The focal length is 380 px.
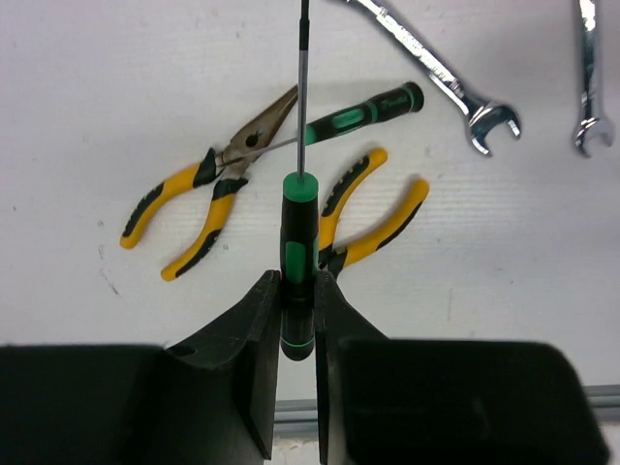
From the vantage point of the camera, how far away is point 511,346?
3.4 centimetres

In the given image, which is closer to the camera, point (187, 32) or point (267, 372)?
point (267, 372)

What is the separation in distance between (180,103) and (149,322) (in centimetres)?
17.1

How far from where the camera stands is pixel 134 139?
0.832 feet

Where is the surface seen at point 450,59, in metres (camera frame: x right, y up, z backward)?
(0.088, 0.114, -0.239)

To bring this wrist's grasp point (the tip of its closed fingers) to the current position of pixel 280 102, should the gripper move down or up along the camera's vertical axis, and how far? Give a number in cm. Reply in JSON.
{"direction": "up", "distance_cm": 10.3}

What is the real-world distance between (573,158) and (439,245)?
0.109 meters

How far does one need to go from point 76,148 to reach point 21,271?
0.110 metres

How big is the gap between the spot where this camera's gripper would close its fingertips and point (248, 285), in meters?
0.150

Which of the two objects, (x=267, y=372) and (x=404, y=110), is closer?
(x=267, y=372)

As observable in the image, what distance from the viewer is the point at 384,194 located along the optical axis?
268 mm

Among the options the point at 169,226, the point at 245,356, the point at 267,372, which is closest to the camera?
the point at 245,356

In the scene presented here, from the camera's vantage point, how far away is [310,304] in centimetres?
14.0

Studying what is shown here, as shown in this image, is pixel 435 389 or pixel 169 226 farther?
pixel 169 226

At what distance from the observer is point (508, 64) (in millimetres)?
240

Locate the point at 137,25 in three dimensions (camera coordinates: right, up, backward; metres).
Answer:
(-0.108, 0.131, -0.231)

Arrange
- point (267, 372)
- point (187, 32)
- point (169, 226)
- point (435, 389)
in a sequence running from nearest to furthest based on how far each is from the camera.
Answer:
point (435, 389) → point (267, 372) → point (187, 32) → point (169, 226)

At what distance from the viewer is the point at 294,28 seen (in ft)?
0.759

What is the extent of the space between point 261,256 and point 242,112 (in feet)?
0.335

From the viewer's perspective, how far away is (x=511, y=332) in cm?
30.9

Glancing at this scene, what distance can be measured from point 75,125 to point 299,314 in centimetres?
21.6

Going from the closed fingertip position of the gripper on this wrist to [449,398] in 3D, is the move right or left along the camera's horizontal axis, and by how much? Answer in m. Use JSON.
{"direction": "right", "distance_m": 0.017}

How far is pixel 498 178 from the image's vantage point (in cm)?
26.5

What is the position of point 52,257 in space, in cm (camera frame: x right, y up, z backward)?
(-19.5, -1.4, -28.2)

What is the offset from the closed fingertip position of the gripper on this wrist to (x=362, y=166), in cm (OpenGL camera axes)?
(3.9, 6.3, -9.8)

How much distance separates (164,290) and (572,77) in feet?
1.057

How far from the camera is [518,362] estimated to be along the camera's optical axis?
3.3cm
